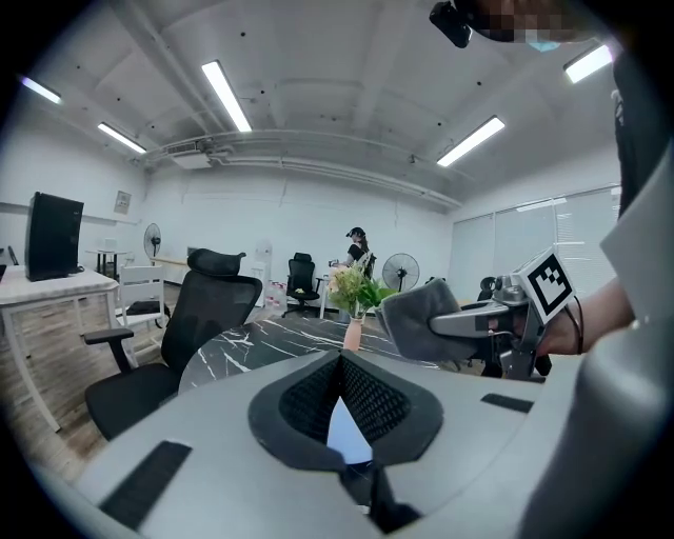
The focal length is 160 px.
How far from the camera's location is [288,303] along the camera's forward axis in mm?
2807

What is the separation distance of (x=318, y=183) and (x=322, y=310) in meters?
2.519

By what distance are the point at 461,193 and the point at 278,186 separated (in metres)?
3.954

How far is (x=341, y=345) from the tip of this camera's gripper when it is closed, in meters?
0.530

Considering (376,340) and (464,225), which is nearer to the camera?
(376,340)

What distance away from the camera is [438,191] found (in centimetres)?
297.0

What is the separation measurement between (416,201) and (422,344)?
154.21 inches

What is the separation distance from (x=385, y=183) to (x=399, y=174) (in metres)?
0.468

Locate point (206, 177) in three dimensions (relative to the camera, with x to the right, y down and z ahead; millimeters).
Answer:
(-2952, -2156, 2733)

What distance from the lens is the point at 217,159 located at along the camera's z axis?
2.388 m

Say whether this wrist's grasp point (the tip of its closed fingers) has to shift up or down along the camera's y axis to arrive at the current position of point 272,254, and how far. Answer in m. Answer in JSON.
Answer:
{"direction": "up", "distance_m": 0.385}

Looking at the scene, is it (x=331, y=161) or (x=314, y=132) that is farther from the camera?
(x=331, y=161)

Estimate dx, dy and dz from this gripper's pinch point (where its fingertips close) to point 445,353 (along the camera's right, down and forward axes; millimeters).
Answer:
(141, 58, 67)

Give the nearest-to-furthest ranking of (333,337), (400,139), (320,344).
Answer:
(320,344)
(333,337)
(400,139)

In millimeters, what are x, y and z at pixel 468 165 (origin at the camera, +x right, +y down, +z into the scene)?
(2485, -1992, 2153)

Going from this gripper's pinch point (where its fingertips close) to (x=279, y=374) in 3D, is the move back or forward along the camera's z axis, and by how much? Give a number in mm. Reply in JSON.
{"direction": "back", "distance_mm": 37}

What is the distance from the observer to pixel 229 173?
9.200 feet

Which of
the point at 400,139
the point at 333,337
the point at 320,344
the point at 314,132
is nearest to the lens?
the point at 320,344

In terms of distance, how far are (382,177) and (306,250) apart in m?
2.001

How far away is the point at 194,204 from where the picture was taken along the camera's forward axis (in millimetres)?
2712

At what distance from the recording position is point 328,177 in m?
3.059

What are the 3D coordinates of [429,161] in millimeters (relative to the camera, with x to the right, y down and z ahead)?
(1546, -1829, 2115)

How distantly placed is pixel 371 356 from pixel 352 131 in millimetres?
3679

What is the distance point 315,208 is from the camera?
3047 mm

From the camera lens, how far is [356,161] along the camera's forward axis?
279.1cm

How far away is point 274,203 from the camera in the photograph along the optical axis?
2954mm

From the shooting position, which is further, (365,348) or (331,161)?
(331,161)
